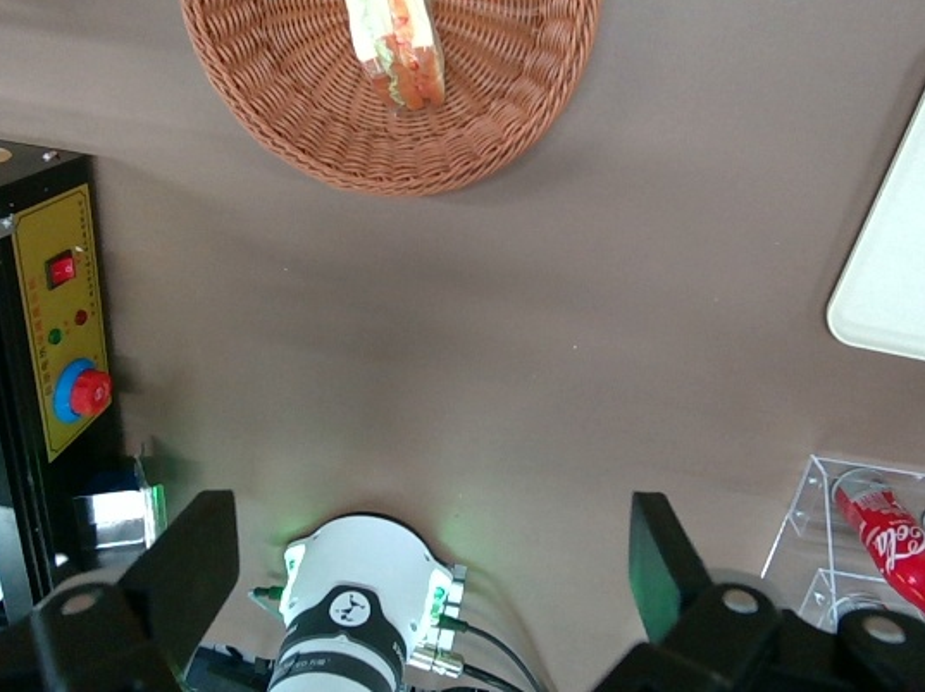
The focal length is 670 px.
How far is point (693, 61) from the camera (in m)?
0.517
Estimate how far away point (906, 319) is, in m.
0.590
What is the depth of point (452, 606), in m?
0.775
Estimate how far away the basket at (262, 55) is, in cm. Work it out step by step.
Physical span: about 29.4 cm
Opposite edges: (188, 30), (596, 30)
Span in pixels = 596 - 188 = 408 px
Distance from the camera = focal length * physical span / span in pixels = 670 * 29.4 / 408 = 48.3 cm
